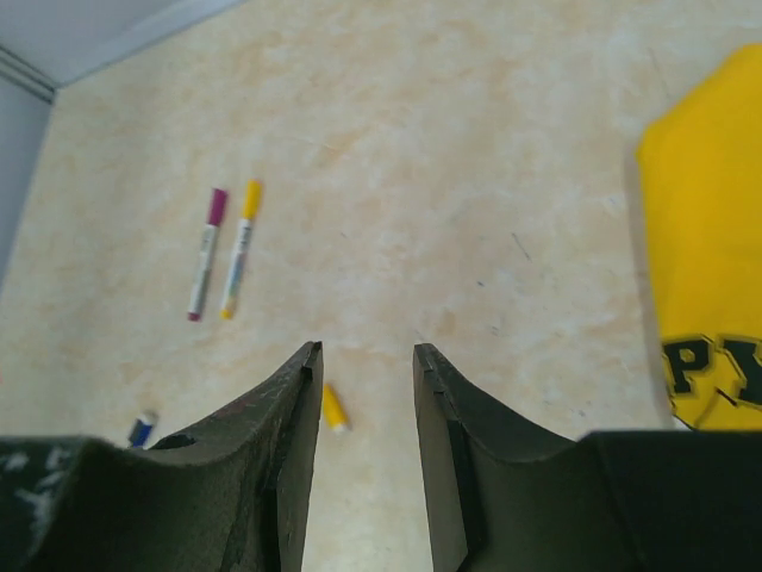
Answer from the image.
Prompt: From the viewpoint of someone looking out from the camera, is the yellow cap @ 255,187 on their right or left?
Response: left

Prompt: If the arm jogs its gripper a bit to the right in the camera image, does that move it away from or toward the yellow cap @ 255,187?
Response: away from

